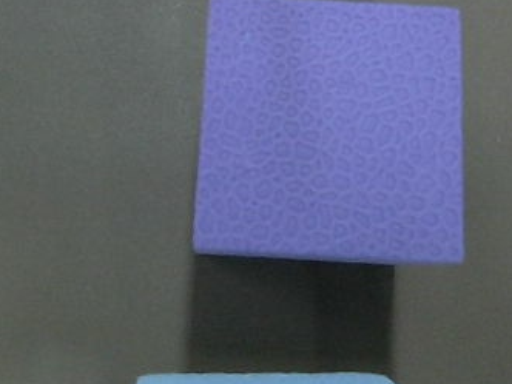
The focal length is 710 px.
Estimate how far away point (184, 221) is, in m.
0.221
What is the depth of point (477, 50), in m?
0.234
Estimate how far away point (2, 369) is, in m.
0.211
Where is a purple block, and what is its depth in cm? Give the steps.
Position in the image: (332, 117)
Edges: (203, 123), (461, 137)
Span in the image = sqrt((461 - 203)^2 + (137 - 123)^2) = 258 px
True span: about 6.1 cm
Depth = focal length * true span / span in the image = 710 * 6.1 / 258 = 16.8 cm
